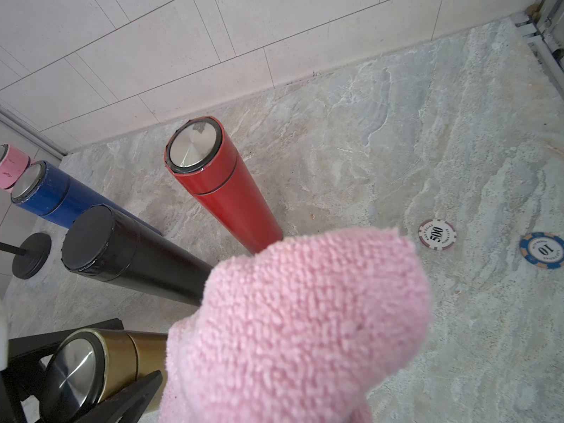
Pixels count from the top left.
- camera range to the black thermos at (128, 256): 0.20 metres
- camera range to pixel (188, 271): 0.29 metres
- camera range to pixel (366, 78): 0.51 metres
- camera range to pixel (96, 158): 0.65 metres
